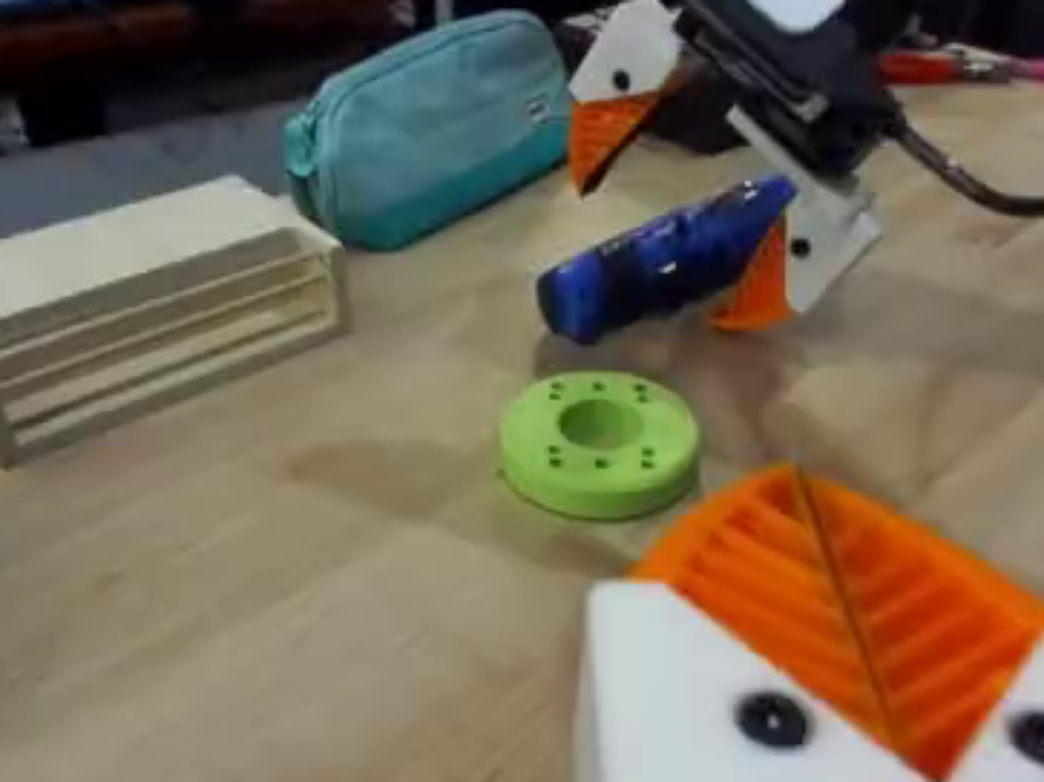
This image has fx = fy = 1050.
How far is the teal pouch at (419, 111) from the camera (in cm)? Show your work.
Physical span ≈ 10.5 cm
Opposite edges: (388, 49), (469, 211)
Span in pixels = sqrt((469 - 388)^2 + (211 - 49)^2) = 181 px
Depth = focal length * physical span / span in pixels = 1050 * 10.5 / 181 = 60.9 cm
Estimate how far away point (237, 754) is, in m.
0.34
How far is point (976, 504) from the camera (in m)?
0.45
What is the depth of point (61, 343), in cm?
47.3
